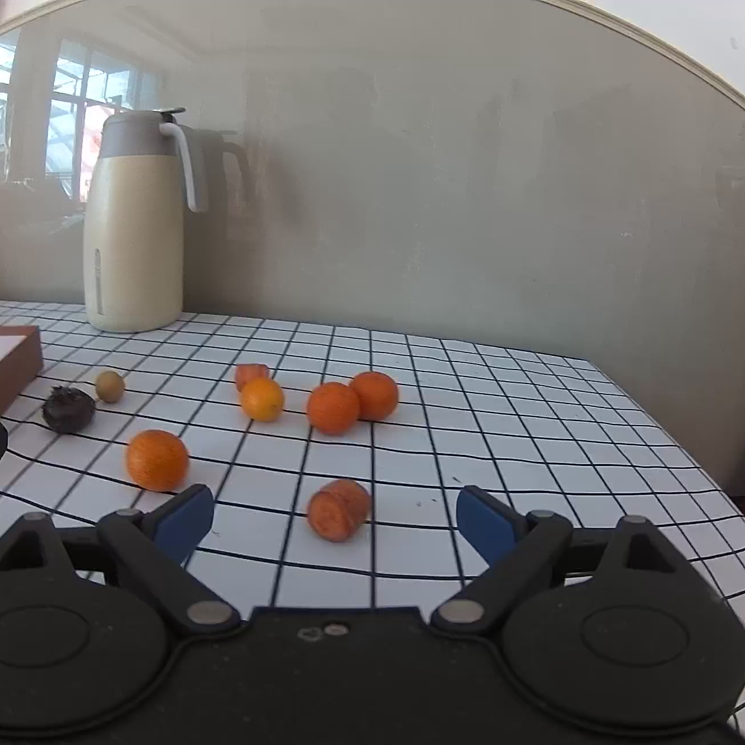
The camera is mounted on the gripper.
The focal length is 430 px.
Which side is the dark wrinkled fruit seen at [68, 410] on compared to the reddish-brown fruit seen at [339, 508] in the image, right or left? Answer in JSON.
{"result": "left"}
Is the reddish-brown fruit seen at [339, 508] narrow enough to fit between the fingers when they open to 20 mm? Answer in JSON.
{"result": false}
